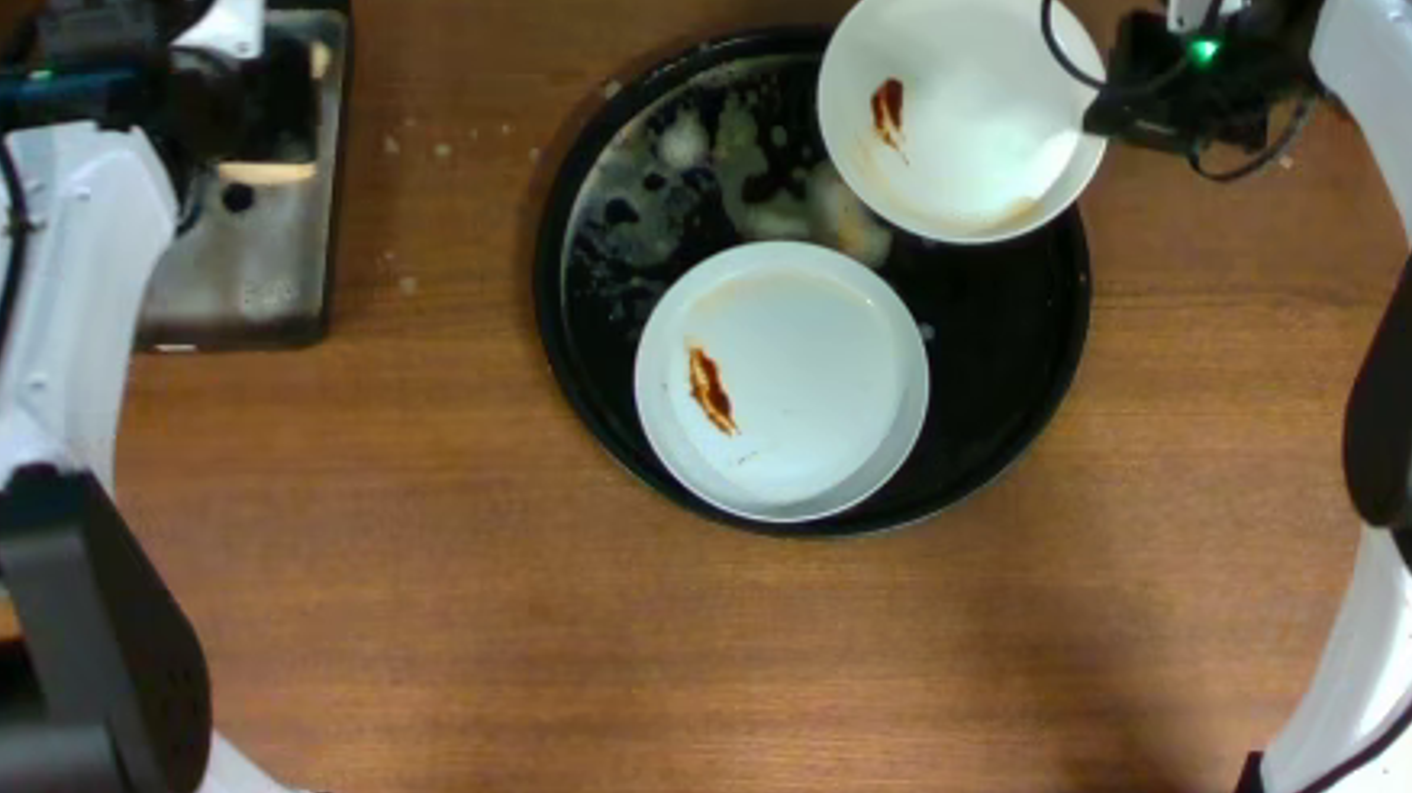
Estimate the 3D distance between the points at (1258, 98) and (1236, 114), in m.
0.017
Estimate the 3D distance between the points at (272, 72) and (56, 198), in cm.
23.9
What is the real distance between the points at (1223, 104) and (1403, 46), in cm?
19.5
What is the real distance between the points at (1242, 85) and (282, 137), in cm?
51.4
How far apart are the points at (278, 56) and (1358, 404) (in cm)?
54.6
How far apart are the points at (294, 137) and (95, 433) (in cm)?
30.3
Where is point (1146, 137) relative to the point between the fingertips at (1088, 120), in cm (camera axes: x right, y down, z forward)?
1.4, 1.6, -8.4
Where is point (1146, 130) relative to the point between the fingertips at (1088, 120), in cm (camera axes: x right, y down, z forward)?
1.1, 1.3, -9.4
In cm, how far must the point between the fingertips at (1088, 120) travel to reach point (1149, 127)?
10.1
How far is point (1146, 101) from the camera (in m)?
0.829
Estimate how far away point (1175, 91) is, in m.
0.831
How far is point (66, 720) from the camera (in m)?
0.460
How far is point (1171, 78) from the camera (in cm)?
83.0
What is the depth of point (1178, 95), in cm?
83.0
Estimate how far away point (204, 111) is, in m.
0.649
